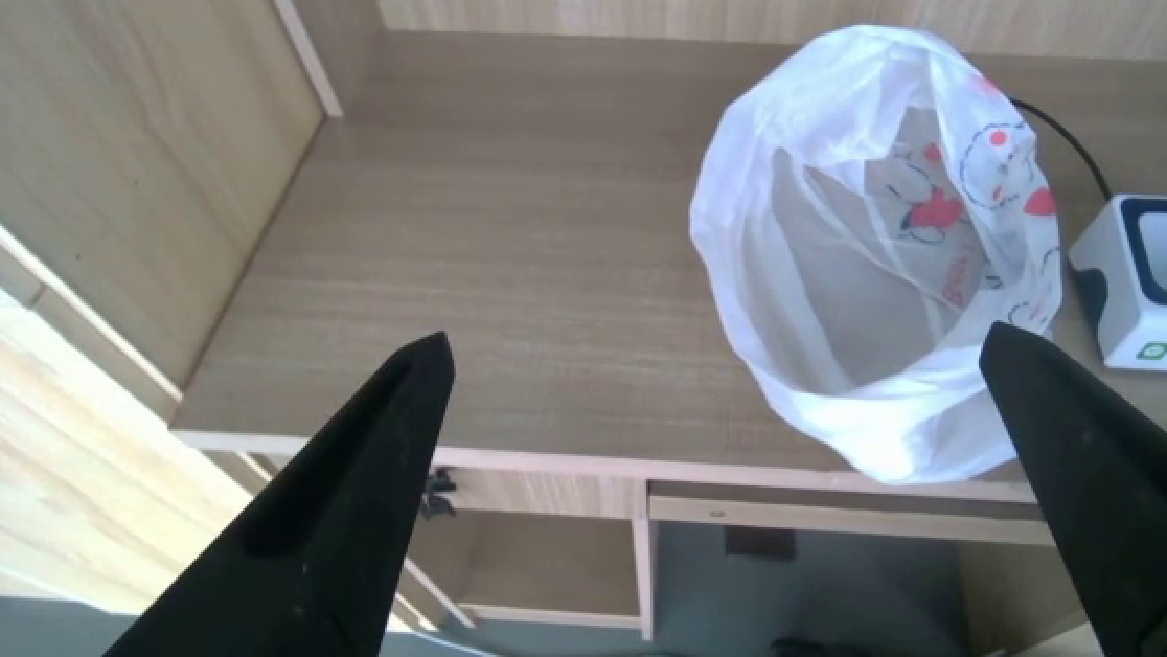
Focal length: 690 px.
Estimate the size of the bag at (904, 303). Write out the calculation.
Real size: about 31.7 cm
Endpoints: (811, 42), (966, 477)
Apparent size = sqrt((966 - 811)^2 + (477 - 42)^2) = 462 px
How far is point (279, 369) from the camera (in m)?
0.47
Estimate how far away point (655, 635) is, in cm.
107.1
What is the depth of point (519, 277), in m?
0.52
